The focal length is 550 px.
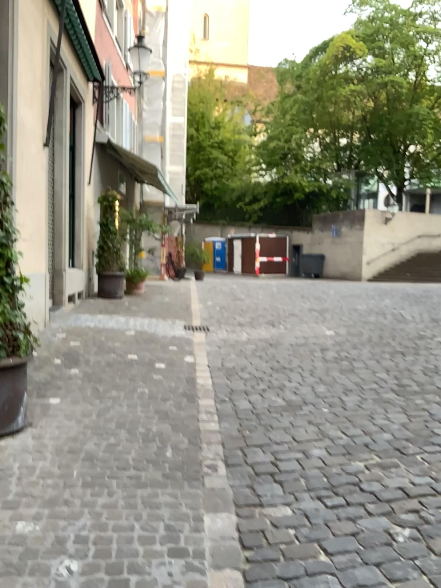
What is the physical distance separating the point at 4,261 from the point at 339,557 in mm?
2711

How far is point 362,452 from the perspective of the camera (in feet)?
11.6

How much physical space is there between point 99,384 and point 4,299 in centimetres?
143

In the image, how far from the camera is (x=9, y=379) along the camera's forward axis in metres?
3.62

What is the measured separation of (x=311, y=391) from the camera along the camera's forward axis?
16.0ft

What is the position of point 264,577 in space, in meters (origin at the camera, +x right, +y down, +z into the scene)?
(0.19, 1.18, 2.26)

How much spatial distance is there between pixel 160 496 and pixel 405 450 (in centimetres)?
165

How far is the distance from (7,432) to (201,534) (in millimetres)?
1689

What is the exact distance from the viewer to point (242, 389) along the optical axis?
494cm

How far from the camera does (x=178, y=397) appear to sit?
4620 mm

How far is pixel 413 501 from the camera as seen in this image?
113 inches

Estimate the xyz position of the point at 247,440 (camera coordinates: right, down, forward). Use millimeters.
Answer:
(185, 1010, 3773)

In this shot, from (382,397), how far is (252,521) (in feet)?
7.75

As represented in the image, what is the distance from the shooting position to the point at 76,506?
274cm

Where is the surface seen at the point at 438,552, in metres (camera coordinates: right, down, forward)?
(0.96, 1.14, 2.39)

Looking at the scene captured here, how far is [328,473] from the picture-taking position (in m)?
3.24

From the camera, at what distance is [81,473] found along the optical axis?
3.11 metres

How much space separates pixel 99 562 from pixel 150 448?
1.24 meters
